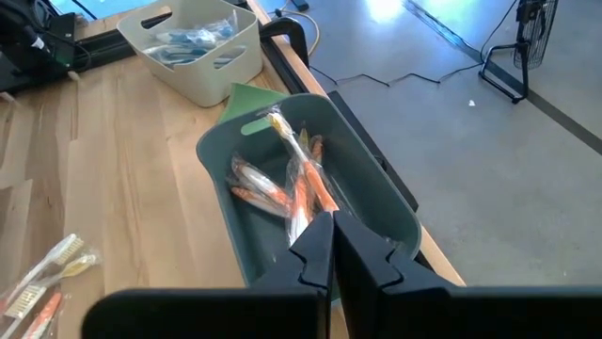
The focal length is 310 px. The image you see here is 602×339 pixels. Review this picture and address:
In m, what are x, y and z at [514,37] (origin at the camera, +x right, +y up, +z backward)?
(1.252, 0.794, -1.807)

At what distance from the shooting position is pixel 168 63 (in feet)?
1.496

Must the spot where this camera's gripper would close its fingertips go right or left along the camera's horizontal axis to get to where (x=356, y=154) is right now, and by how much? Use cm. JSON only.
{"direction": "right", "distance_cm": 3.6}

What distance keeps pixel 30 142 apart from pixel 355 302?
55.2cm

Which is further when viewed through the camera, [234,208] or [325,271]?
[234,208]

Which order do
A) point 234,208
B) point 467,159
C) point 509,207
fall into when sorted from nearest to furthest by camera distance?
point 234,208, point 509,207, point 467,159

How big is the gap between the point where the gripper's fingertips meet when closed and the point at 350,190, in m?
0.208

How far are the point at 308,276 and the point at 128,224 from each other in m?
0.349

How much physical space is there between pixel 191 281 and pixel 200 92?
24.8 centimetres

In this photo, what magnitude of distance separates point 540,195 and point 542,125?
40.1 cm

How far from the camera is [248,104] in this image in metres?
0.420

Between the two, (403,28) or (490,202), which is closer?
(490,202)

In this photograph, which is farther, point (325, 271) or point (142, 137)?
point (142, 137)

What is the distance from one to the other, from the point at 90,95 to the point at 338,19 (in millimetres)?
1969

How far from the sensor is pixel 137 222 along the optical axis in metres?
0.343

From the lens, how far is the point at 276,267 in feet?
0.212

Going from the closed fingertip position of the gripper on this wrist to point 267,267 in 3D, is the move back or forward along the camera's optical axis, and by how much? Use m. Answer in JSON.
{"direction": "forward", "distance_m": 0.183}

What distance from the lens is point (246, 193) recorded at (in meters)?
0.324

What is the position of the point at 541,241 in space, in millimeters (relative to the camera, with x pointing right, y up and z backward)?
(870, -267, -1115)

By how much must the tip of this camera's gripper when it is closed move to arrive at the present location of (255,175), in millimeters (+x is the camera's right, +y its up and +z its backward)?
(-64, 12, -208)

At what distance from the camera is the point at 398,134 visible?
1.471 metres

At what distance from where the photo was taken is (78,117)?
1.506 feet

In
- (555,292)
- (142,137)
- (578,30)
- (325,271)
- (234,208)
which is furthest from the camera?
(578,30)

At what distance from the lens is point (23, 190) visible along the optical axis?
385 mm

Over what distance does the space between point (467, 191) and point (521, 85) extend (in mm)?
740

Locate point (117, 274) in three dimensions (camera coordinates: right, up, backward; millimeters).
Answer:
(-195, -108, -309)

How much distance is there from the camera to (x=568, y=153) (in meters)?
1.317
